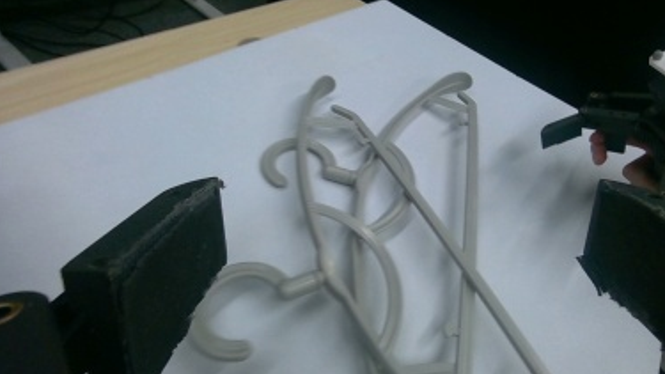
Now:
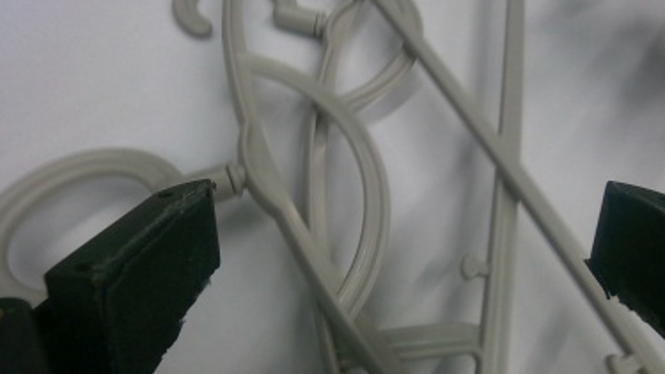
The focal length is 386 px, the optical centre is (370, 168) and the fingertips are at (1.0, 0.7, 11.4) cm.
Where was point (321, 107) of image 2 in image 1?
[356, 232]
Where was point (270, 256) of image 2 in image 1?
[333, 326]
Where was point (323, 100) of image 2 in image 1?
[357, 228]
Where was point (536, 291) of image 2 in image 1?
[488, 347]
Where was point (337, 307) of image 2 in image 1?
[378, 348]
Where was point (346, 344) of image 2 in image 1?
[384, 372]
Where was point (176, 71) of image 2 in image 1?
[268, 210]
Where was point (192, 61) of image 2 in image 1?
[276, 202]
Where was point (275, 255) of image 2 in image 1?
[337, 326]
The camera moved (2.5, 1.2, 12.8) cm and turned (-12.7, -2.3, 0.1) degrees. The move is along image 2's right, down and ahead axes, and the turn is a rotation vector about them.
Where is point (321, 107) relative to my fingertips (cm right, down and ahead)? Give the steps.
In image 1: (356, 232)
Lens distortion: small
With the camera's turn undone = (356, 232) rotated by (12.7, 2.3, -0.1) degrees = (372, 146)
Shift in x = 372 - 321 = 51 px
Pixels from centre = 372 - 370 = 2 px
Depth = (focal length · move right - pixels from centre · move ahead) / shift = (386 · 2.5 - 2 · 12.8) / 51 = (965 - 25.6) / 51 = 939.4 / 51 = 18.4 cm
Right of the camera = (x - centre x) · depth / focal length = (321 - 370) · 18.4 / 386 = -2.3 cm
Down from the camera = (y - centre y) · depth / focal length = (107 - 168) · 18.4 / 386 = -2.9 cm
From the fingertips = (right, down, depth) - fingertips = (-2.3, -2.9, 18.4) - (1.0, 0.7, 11.4) = (-3.3, -3.6, 7.0) cm
Would the fingertips close on that exact spot? no
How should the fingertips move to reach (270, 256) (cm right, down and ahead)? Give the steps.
In image 1: (333, 326)
Lens distortion: small
With the camera's turn undone = (333, 326) rotated by (12.7, 2.3, -0.1) degrees = (351, 233)
Shift in x = 351 - 270 = 81 px
Pixels from centre = 351 - 370 = -19 px
Depth = (focal length · move right - pixels from centre · move ahead) / shift = (386 · 2.5 - (-19) · 12.8) / 81 = (965 - (-243.2)) / 81 = 1208.2 / 81 = 14.9 cm
Right of the camera = (x - centre x) · depth / focal length = (270 - 370) · 14.9 / 386 = -3.9 cm
Down from the camera = (y - centre y) · depth / focal length = (256 - 168) · 14.9 / 386 = 3.4 cm
From the fingertips = (right, down, depth) - fingertips = (-3.9, 3.4, 14.9) - (1.0, 0.7, 11.4) = (-4.9, 2.7, 3.5) cm
Would the fingertips close on that exact spot? no
